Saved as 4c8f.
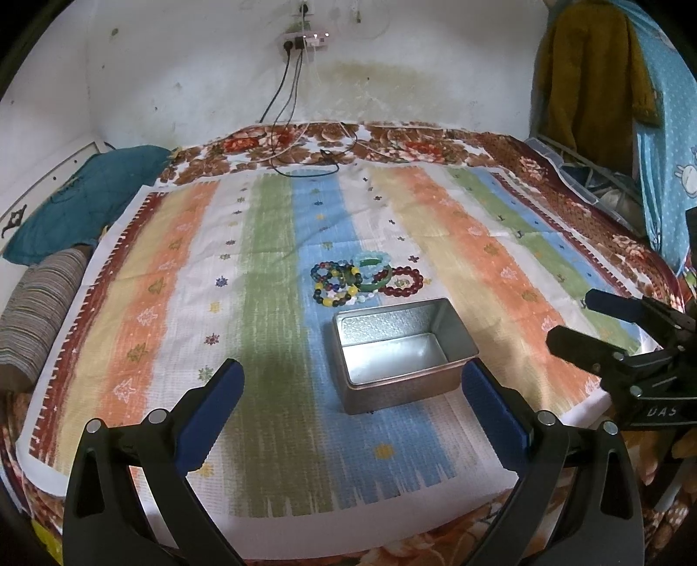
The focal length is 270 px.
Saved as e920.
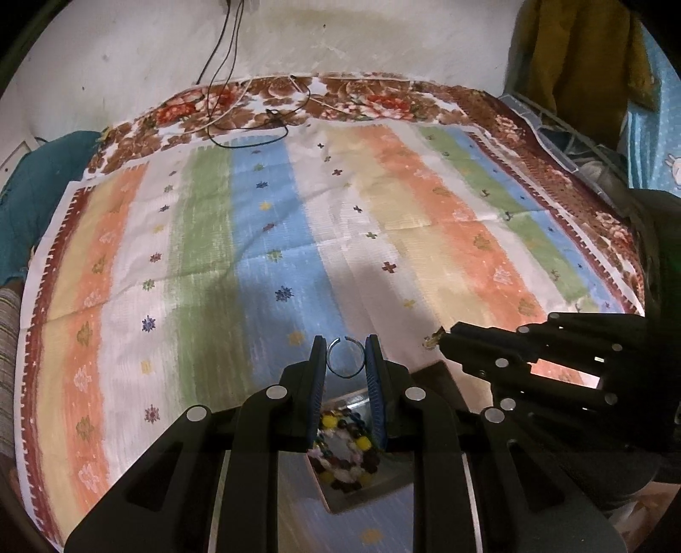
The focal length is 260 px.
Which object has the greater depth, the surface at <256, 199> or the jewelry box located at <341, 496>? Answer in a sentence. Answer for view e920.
Checking the surface at <256, 199> against the jewelry box located at <341, 496>, the farther from the camera turns out to be the surface at <256, 199>.

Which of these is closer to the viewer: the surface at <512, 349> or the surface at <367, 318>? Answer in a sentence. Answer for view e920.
Between the surface at <367, 318> and the surface at <512, 349>, the nearer to the camera turns out to be the surface at <512, 349>.

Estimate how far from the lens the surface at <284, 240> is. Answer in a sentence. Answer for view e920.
In camera coordinates, the surface at <284, 240> has a depth of 359 millimetres.

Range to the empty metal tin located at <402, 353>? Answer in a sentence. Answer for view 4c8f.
Along the camera's viewing axis, the empty metal tin located at <402, 353> is 325 millimetres out.

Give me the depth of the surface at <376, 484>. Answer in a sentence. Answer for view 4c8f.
The range from the camera to the surface at <376, 484> is 202 millimetres.

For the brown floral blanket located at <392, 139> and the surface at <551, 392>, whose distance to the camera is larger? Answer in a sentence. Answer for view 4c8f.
Of the brown floral blanket located at <392, 139> and the surface at <551, 392>, the more remote from the camera is the brown floral blanket located at <392, 139>.

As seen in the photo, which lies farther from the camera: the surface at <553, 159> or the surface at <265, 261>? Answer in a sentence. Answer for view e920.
As for the surface at <553, 159> and the surface at <265, 261>, the farther away is the surface at <553, 159>.

